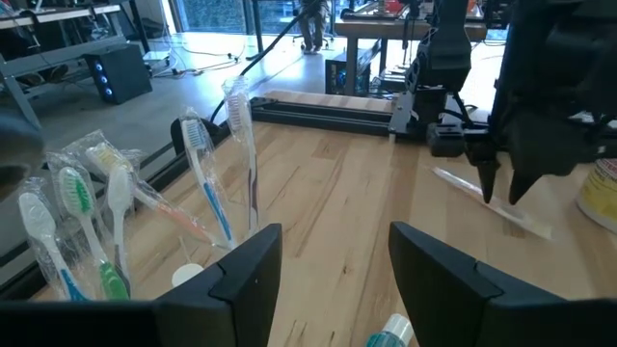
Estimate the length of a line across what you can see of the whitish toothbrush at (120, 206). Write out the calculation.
Actual size ~ 7.5 cm
Endpoints: (120, 166), (120, 275)
Size in pixels = 275 - 166 = 109 px
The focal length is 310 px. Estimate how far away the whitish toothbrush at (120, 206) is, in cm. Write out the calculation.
Distance from the camera = focal length * actual size / size in pixels = 310 * 7.5 / 109 = 21.3 cm
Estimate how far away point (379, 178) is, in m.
0.48
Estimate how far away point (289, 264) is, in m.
0.35
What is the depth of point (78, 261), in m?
0.20
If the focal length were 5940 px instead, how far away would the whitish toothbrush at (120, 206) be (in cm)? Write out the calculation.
Distance from the camera = focal length * actual size / size in pixels = 5940 * 7.5 / 109 = 408.7 cm
